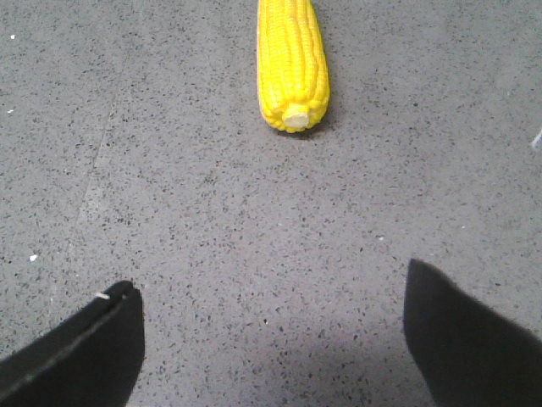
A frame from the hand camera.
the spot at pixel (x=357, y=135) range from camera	31.0 cm
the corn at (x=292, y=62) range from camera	28.8 cm
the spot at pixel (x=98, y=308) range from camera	9.6 cm
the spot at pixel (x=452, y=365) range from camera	9.2 cm
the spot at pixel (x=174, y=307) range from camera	24.7 cm
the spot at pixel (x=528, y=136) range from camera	30.6 cm
